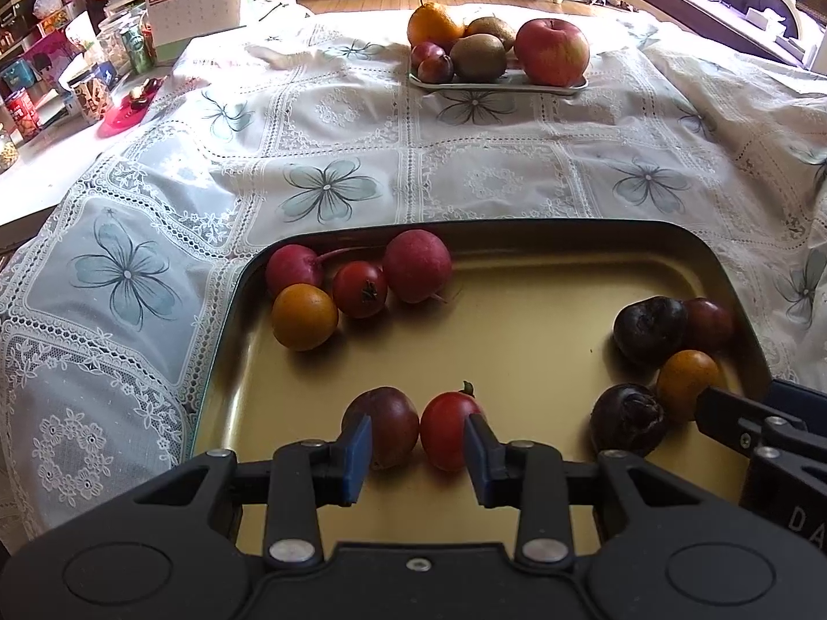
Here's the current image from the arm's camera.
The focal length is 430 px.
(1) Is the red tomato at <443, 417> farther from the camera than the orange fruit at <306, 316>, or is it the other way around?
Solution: orange fruit
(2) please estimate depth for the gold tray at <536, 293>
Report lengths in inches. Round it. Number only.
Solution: 10
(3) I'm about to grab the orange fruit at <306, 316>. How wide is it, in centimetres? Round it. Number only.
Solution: 4
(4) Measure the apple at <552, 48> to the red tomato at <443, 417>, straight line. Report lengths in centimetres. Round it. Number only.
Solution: 35
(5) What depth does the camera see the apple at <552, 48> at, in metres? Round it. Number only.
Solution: 0.33
